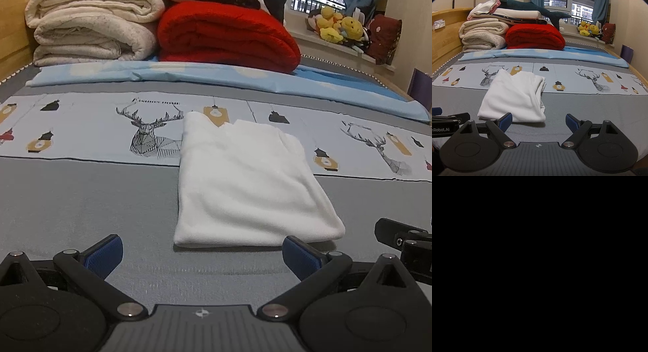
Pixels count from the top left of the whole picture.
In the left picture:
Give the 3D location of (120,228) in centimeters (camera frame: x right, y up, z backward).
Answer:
(-13.0, -7.2, -31.6)

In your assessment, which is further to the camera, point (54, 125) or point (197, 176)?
point (54, 125)

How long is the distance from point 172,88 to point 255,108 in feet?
0.84

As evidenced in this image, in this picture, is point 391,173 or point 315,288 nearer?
point 315,288

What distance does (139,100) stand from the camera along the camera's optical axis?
612 millimetres

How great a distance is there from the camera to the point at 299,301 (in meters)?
0.07

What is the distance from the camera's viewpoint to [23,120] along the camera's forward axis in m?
0.49

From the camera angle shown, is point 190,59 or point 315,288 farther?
point 190,59

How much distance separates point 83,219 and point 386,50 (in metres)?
1.93

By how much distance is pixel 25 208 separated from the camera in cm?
30.7

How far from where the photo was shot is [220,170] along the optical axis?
1.176ft

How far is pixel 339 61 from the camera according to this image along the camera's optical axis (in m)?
1.37

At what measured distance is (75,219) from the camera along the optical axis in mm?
313

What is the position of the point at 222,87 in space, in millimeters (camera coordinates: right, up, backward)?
(21, 282, -754)

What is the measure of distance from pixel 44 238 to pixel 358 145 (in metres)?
0.73

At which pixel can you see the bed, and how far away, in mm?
(61, 208), 323 mm

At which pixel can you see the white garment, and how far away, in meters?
[243, 181], 0.352 meters

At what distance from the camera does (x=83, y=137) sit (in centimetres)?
46.1

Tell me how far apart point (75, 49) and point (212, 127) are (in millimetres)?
774
